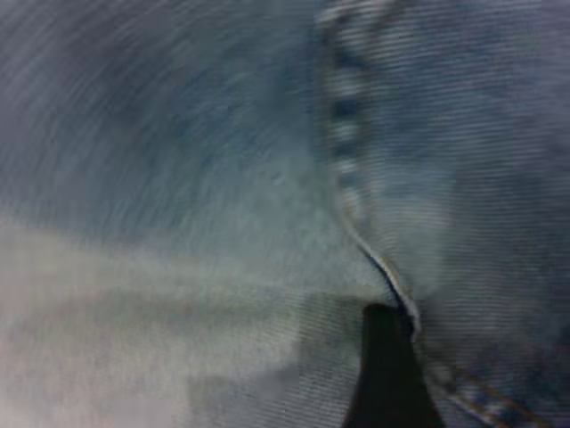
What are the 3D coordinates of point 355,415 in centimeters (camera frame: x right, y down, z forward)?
(1.0, 3.0, 8.4)

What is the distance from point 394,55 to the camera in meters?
0.12

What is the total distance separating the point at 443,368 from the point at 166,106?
0.09 m

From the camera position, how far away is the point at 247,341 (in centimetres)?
12.8

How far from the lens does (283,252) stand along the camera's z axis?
0.13m

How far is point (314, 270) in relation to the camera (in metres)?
0.12

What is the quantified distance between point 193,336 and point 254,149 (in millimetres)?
46

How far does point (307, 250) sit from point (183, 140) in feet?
0.12

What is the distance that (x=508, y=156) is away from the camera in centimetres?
11.4

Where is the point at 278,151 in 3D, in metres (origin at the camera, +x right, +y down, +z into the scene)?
(-0.003, -0.016, 0.124)

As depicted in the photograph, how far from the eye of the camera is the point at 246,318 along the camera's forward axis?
128 mm

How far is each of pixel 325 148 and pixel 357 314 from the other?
0.04m

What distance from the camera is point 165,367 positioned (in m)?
0.13

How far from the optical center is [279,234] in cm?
12.5

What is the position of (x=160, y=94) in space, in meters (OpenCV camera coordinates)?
(-0.030, -0.029, 0.125)

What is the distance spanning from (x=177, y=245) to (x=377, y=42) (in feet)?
0.21

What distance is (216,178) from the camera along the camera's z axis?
12.7 centimetres
